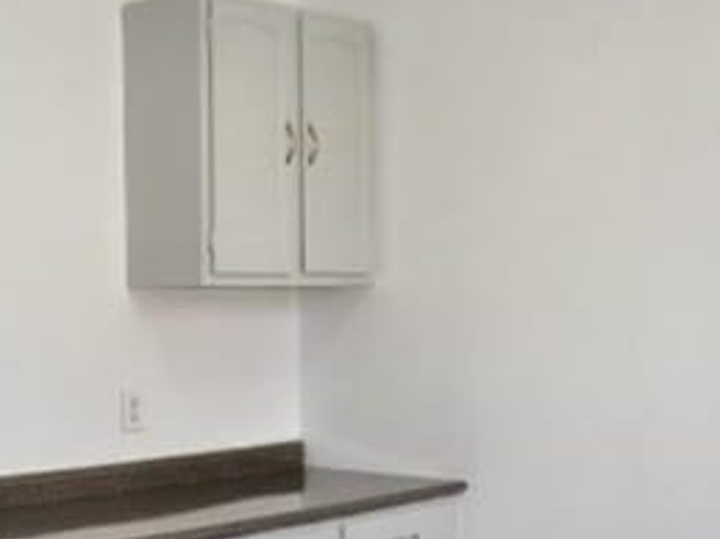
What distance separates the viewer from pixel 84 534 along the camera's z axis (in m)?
2.64

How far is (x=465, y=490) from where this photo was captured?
3.41 metres

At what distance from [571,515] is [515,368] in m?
0.40

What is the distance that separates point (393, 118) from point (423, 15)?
28 cm

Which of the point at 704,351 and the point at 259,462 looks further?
the point at 259,462

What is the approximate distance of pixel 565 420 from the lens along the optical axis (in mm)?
3235

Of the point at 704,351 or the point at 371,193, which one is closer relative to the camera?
the point at 704,351

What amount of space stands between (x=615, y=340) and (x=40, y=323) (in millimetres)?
1410

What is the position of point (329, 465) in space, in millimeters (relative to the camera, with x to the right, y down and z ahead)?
(-91, 579, 3752)

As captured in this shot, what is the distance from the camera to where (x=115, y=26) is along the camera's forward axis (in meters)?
3.33

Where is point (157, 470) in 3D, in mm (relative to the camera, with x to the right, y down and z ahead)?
(-547, 543, 3385)

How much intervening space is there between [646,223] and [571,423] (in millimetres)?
524

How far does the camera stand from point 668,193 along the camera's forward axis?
308 cm

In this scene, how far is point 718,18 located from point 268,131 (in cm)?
110

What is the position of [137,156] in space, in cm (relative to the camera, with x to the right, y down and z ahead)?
(-58, -29, 331)

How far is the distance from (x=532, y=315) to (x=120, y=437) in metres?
1.11

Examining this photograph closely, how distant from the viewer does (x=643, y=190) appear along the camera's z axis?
312 centimetres

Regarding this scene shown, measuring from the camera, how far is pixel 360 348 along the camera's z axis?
145 inches

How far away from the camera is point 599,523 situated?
3173 mm

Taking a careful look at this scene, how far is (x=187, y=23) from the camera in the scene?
10.5ft
